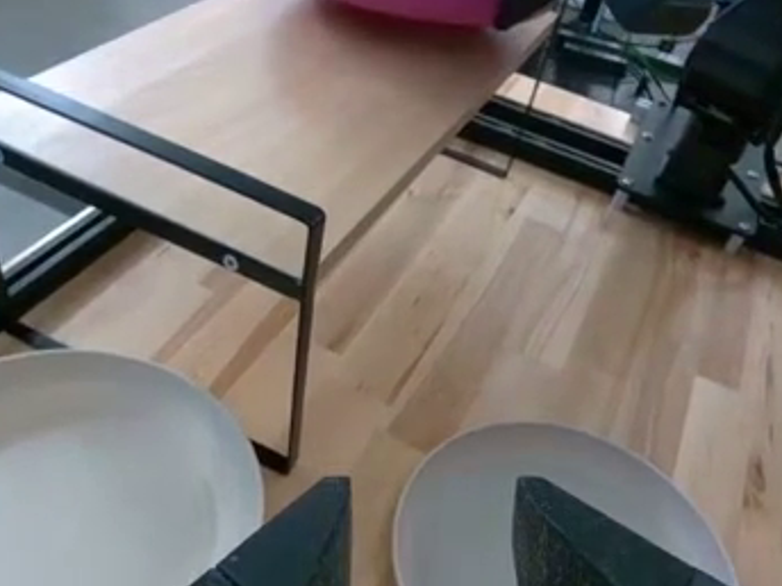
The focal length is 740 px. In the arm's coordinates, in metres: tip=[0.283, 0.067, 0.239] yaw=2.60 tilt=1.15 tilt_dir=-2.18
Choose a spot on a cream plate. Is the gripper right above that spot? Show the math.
Cream plate: pixel (17, 503)
Where the gripper would land: below the image
Gap right in the image ≈ -0.160 m
Gap up in the image ≈ 0.164 m
Image right, in the arm's axes = (cos(yaw), sin(yaw)) = (cos(2.60), sin(2.60)) = (-0.857, 0.516)
Image up, in the arm's axes = (-sin(yaw), cos(yaw)) = (-0.516, -0.857)
Move = gap right · image right + gap up · image up = -0.160 · (-0.857, 0.516) + 0.164 · (-0.516, -0.857) = (0.052, -0.223) m
New position = tip + move = (0.283, 0.067) + (0.052, -0.223) = (0.335, -0.156) m
Length of the move = √(0.052² + (-0.223)²) = 0.229 m
Lined up (within 0.02 m)? 0.229 ≥ 0.02, so no
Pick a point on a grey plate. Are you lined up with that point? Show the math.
Grey plate: pixel (469, 564)
Where the gripper would land: below the image
Gap right in the image ≈ 0.078 m
Gap up in the image ≈ 0.152 m
Image right, in the arm's axes = (cos(yaw), sin(yaw)) = (cos(2.60), sin(2.60)) = (-0.857, 0.516)
Image up, in the arm's axes = (-sin(yaw), cos(yaw)) = (-0.516, -0.857)
Move = gap right · image right + gap up · image up = 0.078 · (-0.857, 0.516) + 0.152 · (-0.516, -0.857) = (-0.145, -0.090) m
New position = tip + move = (0.283, 0.067) + (-0.145, -0.090) = (0.138, -0.023) m
Length of the move = √((-0.145)² + (-0.090)²) = 0.171 m
Lined up (within 0.02 m)? 0.171 ≥ 0.02, so no
